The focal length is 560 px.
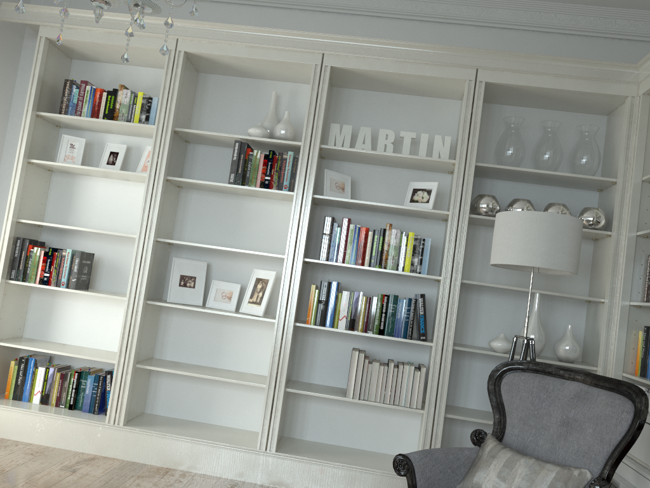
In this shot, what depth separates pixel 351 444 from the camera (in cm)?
375

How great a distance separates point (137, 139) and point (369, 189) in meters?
1.72

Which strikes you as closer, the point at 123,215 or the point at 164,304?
the point at 164,304

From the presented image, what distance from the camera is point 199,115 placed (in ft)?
13.2

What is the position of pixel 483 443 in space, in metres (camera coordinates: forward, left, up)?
(2.57, -0.72, -0.91)

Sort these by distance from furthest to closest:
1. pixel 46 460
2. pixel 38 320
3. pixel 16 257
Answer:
pixel 38 320
pixel 16 257
pixel 46 460

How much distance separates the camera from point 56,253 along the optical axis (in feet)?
12.3

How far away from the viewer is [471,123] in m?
3.49

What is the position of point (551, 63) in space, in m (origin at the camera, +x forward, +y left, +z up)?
(3.45, -1.39, 1.10)

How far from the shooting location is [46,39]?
3798 mm

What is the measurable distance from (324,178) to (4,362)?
252 centimetres

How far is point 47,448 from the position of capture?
3.50 metres

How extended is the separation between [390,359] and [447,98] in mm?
1813

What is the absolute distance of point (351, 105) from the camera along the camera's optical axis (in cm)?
395

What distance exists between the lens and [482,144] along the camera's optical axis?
3842 mm

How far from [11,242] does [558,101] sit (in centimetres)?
370

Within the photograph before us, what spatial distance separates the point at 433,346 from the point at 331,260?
2.69ft

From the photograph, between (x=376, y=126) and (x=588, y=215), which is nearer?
(x=588, y=215)

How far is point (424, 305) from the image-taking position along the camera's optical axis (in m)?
3.49

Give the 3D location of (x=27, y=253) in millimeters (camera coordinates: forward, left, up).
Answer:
(3768, 1991, -62)

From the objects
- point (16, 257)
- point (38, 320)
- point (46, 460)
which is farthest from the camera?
point (38, 320)

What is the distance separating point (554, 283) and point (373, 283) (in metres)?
1.19

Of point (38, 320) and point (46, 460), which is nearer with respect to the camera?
point (46, 460)
